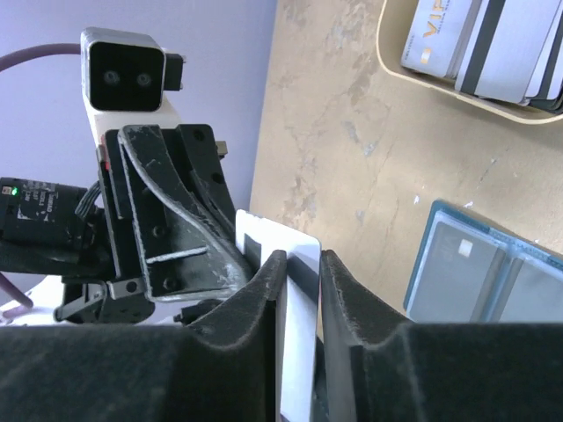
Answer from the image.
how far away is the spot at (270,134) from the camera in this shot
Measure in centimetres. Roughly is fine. Its depth is about 63cm.
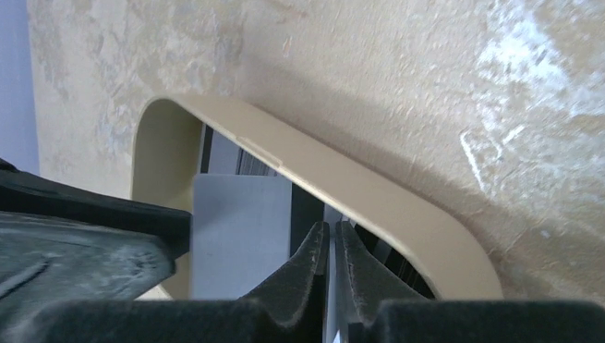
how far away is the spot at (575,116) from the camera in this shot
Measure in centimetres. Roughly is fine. Its depth is about 11cm.
